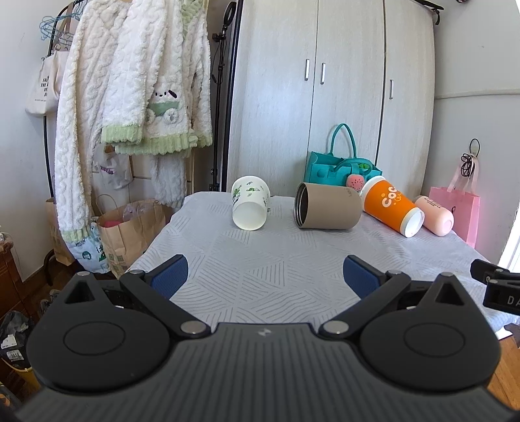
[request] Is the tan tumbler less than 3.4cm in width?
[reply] no
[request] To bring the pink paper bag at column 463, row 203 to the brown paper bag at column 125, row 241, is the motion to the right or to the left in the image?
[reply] left
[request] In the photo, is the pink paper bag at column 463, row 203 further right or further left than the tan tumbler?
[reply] right
